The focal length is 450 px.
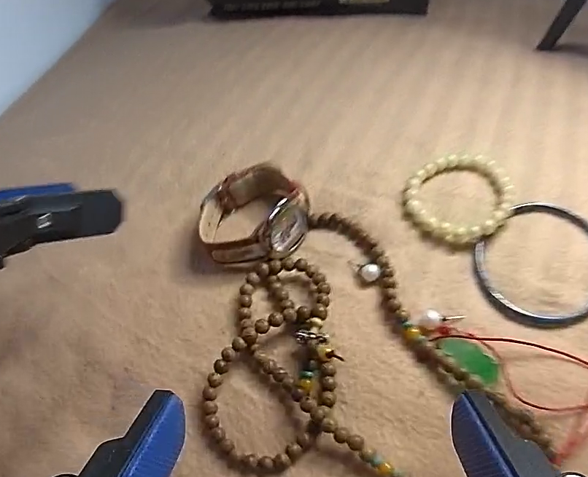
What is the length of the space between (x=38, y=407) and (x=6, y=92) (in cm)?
46.0

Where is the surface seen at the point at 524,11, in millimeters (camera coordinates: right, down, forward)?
(214, -224, 349)

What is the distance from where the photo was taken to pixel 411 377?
0.174 m

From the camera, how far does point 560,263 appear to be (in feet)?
0.617

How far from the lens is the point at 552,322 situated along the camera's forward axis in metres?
0.171

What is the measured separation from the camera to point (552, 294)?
0.180 metres

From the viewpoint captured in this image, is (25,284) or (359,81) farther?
(359,81)

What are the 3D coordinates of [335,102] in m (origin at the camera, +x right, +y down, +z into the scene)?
(0.028, -0.096, 0.304)

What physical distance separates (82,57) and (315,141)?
1.322 feet

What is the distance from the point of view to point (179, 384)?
198 mm

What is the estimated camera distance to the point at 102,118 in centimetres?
37.6

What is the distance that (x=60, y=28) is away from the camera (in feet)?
1.705

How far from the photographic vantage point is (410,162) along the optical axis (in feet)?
0.823

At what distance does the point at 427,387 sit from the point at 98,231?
148mm

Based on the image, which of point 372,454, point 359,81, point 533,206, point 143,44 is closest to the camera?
point 372,454

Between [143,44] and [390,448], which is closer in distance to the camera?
[390,448]

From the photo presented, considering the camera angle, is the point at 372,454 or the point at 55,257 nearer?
the point at 372,454

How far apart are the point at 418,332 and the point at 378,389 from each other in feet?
0.098

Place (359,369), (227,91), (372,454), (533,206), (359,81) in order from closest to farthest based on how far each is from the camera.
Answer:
(372,454) < (359,369) < (533,206) < (359,81) < (227,91)

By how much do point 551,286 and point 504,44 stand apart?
236 mm

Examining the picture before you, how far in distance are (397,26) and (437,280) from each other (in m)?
0.267

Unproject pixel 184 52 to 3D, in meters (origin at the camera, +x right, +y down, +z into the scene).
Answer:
(-0.111, -0.189, 0.418)

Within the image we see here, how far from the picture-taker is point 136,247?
26.1cm
